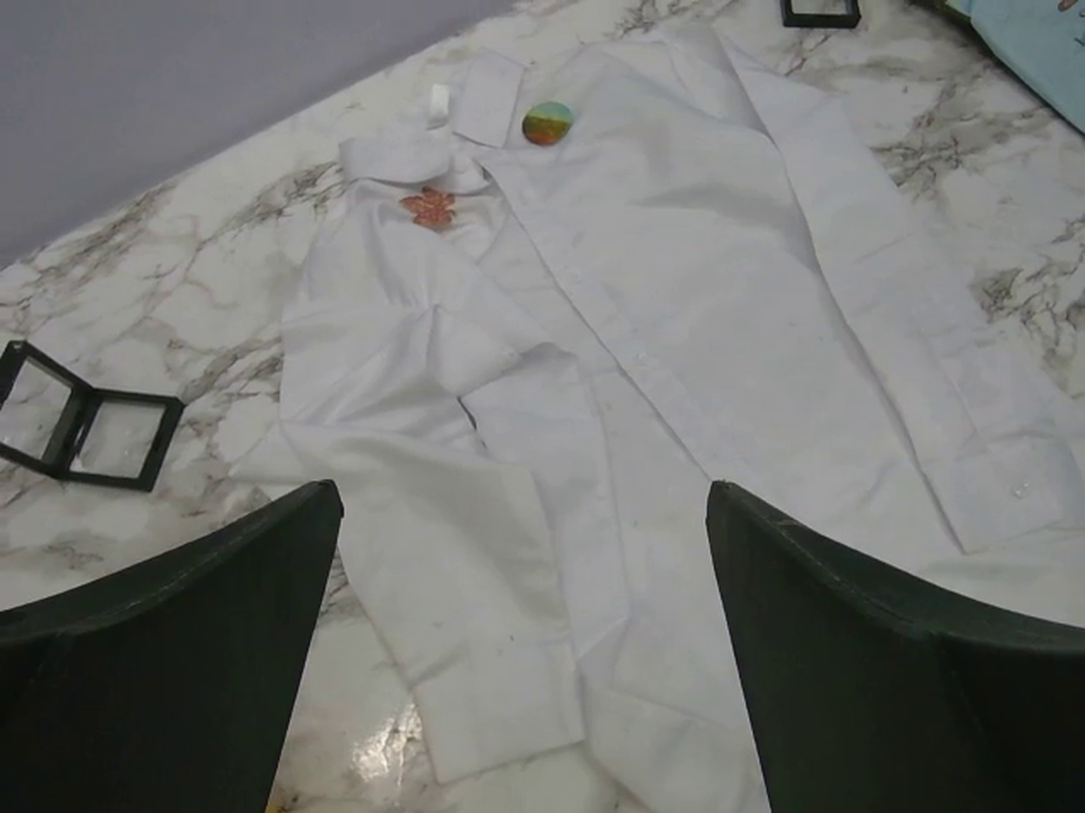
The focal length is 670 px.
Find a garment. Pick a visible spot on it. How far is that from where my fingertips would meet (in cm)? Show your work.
Where the fingertips would meet: pixel (518, 498), depth ≈ 14.9 cm
Garment: pixel (690, 295), depth ≈ 50.3 cm
Ahead = object depth - fingertip depth = 50.3 - 14.9 = 35.4 cm
Right of the fingertips ≈ 11.5 cm
Down from the fingertips ≈ -10.9 cm
Distance = √(ahead² + right² + down²) = √(35.4² + 11.5² + (-10.9)²) = 38.8 cm
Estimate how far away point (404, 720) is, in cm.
39.2
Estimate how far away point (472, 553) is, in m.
0.422
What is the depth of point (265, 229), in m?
0.542
